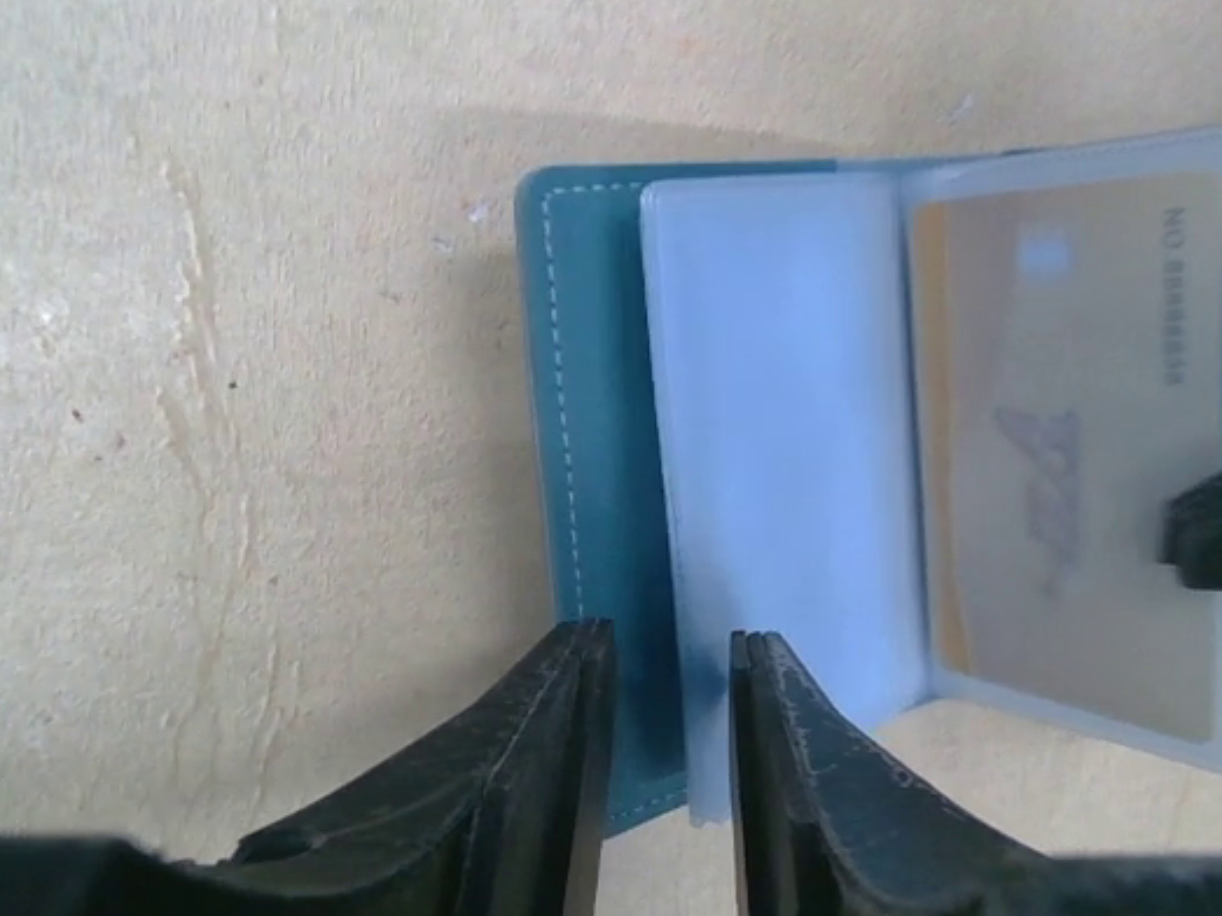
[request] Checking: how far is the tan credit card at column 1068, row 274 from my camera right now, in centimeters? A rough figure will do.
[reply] 15 cm
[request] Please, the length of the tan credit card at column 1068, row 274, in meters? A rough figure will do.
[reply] 0.08 m
